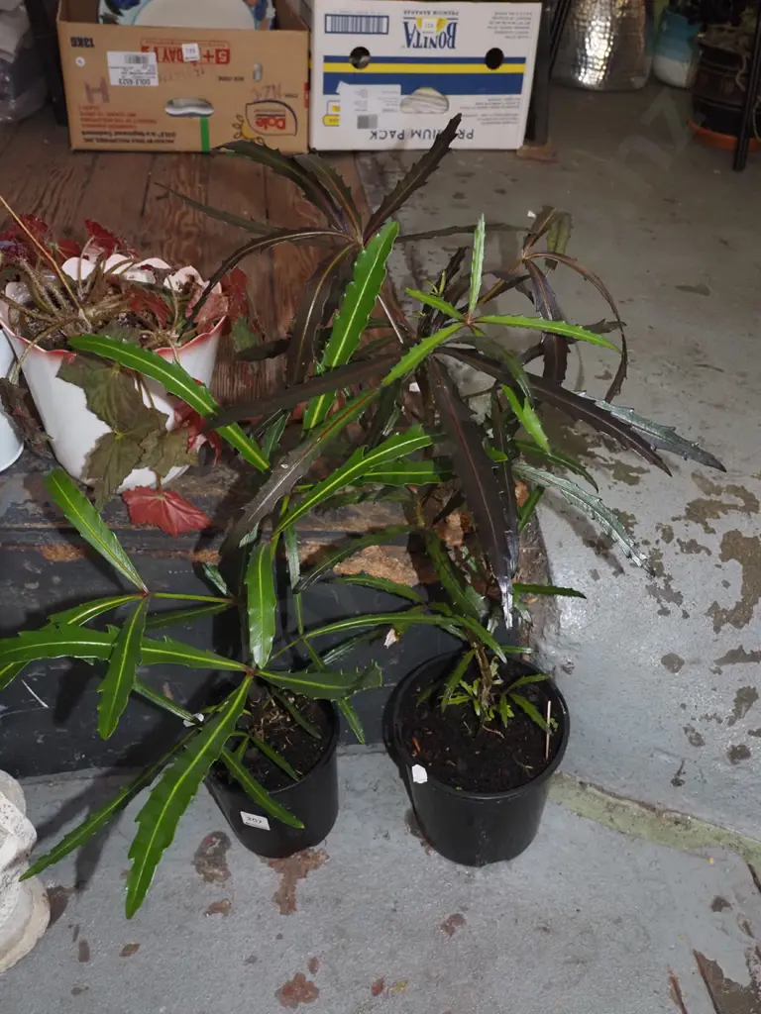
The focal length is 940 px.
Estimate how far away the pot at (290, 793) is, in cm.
94.9
